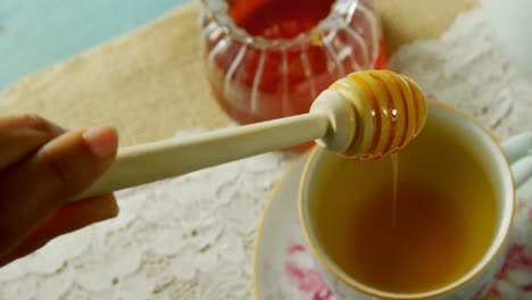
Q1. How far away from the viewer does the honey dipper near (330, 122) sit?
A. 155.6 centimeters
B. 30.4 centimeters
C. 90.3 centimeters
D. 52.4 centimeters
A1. B.

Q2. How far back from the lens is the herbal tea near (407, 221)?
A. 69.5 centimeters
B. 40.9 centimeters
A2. B.

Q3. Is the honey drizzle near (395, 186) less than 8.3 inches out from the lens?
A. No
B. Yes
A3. A.

